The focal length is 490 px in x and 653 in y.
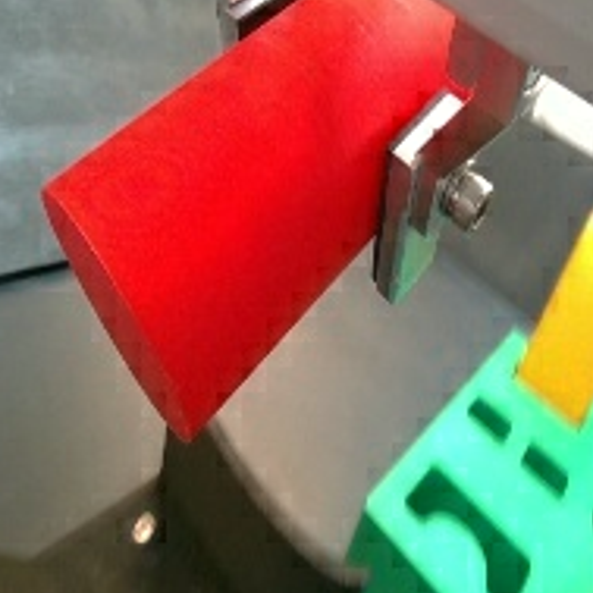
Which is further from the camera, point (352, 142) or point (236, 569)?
point (236, 569)

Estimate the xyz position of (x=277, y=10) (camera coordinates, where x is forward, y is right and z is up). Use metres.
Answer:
(0.140, -0.005, 0.061)

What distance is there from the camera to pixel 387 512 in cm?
24.4

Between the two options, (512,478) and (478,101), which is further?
(512,478)

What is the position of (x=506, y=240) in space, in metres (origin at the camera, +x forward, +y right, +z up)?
(0.549, 0.239, 0.048)

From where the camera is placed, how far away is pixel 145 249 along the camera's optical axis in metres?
0.093

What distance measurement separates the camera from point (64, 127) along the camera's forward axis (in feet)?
1.272

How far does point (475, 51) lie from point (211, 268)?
0.062 metres

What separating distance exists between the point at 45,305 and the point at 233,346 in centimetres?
29.2

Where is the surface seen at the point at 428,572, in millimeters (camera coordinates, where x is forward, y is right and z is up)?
(227, 62, -97)

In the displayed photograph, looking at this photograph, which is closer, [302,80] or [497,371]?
[302,80]

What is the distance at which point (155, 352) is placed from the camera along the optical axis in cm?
9.3

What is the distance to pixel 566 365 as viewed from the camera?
334mm

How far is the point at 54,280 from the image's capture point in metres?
0.364

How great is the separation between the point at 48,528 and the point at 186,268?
0.204 meters

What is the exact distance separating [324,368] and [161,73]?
0.260 metres

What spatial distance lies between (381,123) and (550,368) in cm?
28.7

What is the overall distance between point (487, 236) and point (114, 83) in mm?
413

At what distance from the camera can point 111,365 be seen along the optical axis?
32.7 centimetres

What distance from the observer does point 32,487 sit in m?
0.257

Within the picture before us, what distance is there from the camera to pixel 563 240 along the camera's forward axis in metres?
0.511

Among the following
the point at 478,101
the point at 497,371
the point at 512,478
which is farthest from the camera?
the point at 497,371

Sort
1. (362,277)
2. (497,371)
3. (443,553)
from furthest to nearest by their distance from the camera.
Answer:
(362,277)
(497,371)
(443,553)
